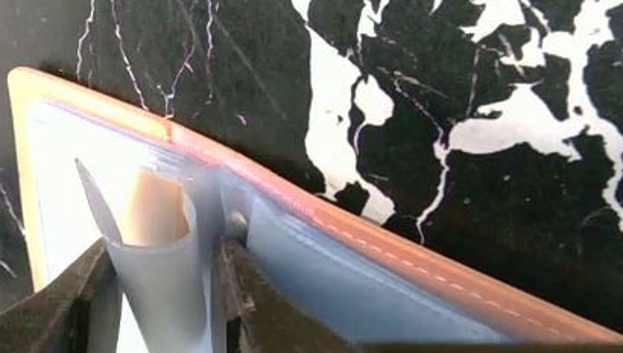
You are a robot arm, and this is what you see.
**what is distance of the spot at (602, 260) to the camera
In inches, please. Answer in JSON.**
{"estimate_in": 4.2}

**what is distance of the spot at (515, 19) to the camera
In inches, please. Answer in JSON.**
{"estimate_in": 3.9}

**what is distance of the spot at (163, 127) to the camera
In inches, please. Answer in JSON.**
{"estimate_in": 5.9}

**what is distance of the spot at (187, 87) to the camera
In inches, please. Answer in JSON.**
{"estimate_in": 5.6}

